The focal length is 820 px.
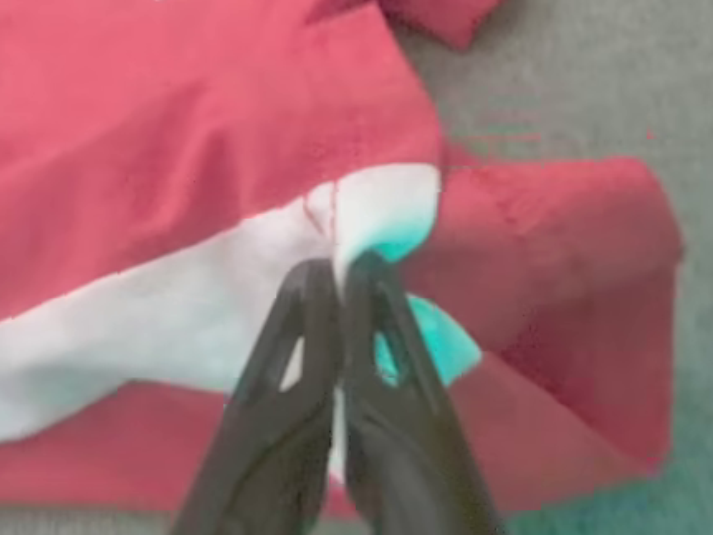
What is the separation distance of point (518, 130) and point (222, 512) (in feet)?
0.396

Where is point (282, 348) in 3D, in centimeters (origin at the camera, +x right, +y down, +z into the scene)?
(-0.8, 0.9, 9.1)

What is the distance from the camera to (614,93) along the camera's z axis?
0.170 metres

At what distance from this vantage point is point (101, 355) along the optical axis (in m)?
0.129

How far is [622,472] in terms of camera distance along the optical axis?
129mm

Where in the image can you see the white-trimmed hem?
[196, 335]

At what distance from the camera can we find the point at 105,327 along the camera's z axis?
0.128 meters

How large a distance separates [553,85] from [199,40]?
0.081 metres

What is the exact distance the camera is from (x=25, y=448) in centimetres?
15.1

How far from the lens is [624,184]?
0.378ft

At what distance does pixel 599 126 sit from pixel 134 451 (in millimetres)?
110

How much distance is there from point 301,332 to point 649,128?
0.331 ft

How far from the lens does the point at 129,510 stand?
149 millimetres

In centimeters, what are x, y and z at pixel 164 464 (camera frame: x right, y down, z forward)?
(-3.3, 3.4, 14.2)

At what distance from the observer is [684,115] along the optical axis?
163 mm
